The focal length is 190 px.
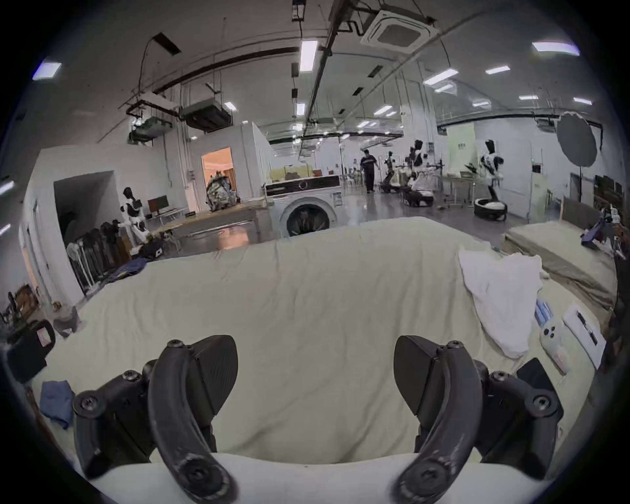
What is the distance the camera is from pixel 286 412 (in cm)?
21.1

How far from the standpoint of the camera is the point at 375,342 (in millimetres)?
312

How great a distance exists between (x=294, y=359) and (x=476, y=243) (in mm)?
783

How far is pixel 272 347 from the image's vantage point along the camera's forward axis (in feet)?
1.090

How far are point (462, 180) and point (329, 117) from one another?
224.48 inches

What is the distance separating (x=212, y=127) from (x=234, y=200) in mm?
5469

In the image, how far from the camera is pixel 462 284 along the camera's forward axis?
386 mm

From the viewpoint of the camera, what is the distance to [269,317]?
0.413 meters

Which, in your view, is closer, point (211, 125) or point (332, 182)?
point (332, 182)

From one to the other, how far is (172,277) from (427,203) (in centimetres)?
450.5

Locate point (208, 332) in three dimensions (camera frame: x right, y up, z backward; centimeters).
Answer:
(-25.3, -19.2, -37.0)

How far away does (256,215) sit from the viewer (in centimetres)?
138.0

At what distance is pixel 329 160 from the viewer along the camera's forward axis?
6.571m

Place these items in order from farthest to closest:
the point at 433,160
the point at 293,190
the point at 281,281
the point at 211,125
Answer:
the point at 433,160 → the point at 211,125 → the point at 293,190 → the point at 281,281

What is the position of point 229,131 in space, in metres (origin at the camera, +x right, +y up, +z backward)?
(-2.841, 4.020, -4.974)

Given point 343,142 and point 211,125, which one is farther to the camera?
point 343,142

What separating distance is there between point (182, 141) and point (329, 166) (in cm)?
543.2

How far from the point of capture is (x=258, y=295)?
49.5 centimetres

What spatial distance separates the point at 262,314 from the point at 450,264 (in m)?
0.564

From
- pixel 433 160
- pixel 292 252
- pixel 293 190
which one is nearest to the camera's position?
pixel 292 252

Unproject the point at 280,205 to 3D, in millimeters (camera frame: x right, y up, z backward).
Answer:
(-268, 360, -1386)

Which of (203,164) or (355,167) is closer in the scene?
(203,164)

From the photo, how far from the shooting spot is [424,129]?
4739 millimetres
